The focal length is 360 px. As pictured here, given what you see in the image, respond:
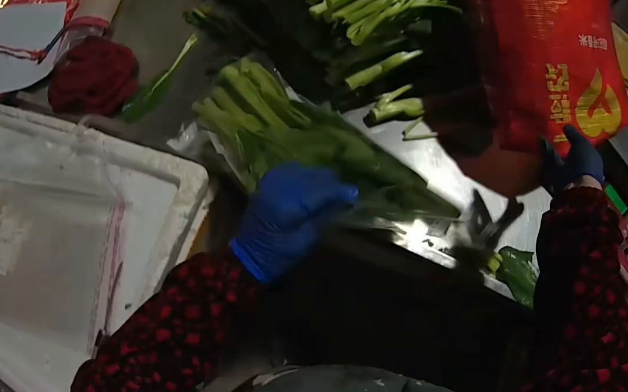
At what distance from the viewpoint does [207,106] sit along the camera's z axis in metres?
0.54

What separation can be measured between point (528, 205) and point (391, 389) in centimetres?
43.4

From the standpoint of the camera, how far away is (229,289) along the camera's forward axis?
31.3 centimetres

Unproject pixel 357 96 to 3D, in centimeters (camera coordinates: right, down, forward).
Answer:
(7.0, -16.7, 58.0)

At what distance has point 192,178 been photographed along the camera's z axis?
1.614 ft

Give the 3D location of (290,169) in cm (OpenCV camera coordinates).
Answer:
(-2.6, -3.0, 39.9)

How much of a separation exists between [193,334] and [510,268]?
0.45 metres

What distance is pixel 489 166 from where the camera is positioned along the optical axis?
607 mm

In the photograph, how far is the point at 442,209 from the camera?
15.47 inches

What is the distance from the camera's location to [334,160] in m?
0.40

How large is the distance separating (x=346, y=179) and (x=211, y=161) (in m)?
0.26

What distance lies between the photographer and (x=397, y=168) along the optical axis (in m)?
0.42

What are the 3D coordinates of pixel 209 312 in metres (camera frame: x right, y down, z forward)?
(-0.094, 0.100, 0.296)

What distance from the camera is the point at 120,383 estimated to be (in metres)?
0.24

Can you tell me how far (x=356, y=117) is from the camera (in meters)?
0.57
